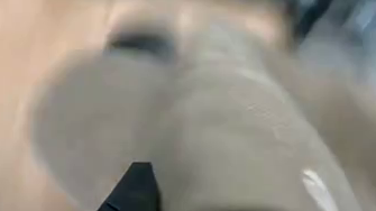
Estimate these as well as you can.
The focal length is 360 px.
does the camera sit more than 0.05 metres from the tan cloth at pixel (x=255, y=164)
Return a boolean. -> true
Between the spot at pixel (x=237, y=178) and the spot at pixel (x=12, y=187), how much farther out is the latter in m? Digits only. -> 0.268
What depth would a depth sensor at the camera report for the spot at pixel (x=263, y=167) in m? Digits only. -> 0.086
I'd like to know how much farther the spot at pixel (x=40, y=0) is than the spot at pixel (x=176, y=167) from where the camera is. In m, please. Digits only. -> 0.401
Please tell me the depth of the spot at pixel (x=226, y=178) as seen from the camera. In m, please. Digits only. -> 0.082
